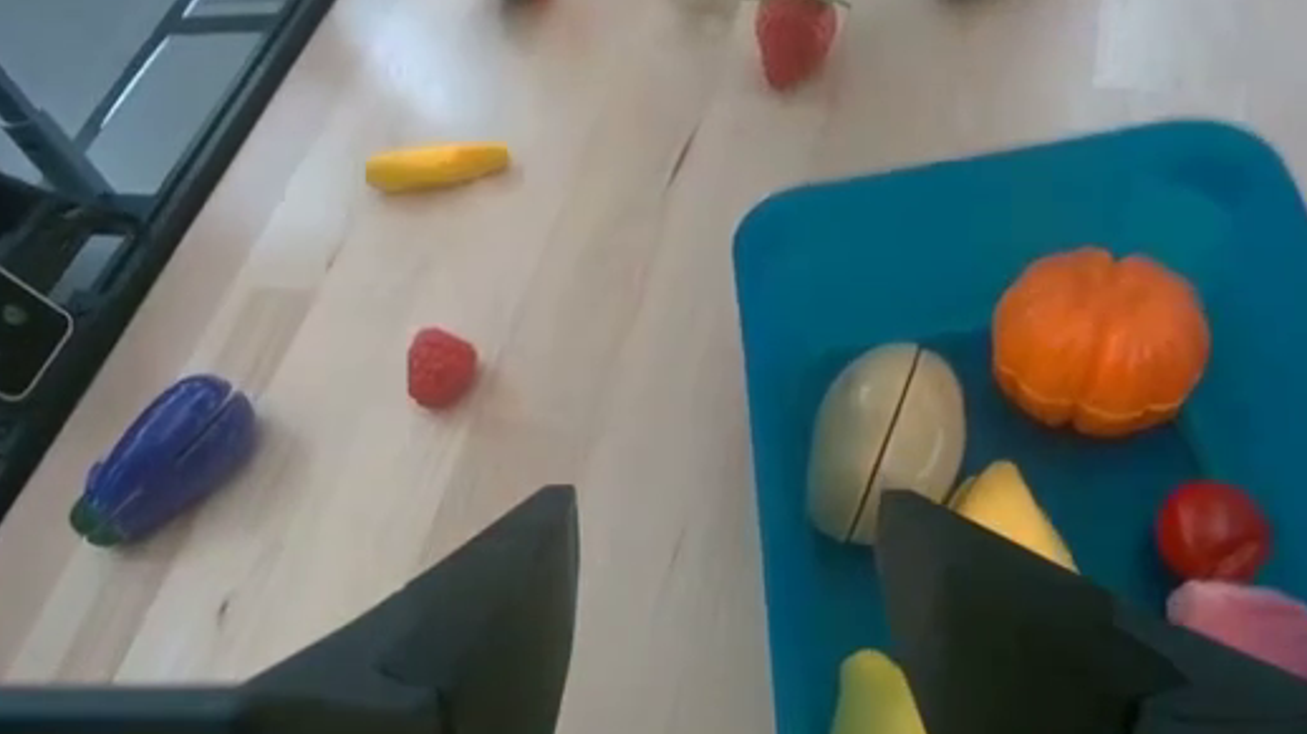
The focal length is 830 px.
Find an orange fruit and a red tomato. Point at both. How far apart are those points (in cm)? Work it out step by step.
Orange fruit: pixel (1101, 339), depth ≈ 20.5 cm
Red tomato: pixel (1209, 525), depth ≈ 20.1 cm
Difference in the image plane ≈ 5.2 cm
Depth difference = 20.5 - 20.1 = 0.4 cm
Straight-line distance = sqrt(difference in the image plane^2 + depth difference^2) = sqrt(5.2^2 + 0.4^2) = 5.2 cm
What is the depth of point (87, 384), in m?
0.360
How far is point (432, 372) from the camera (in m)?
0.287
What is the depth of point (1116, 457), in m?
0.231
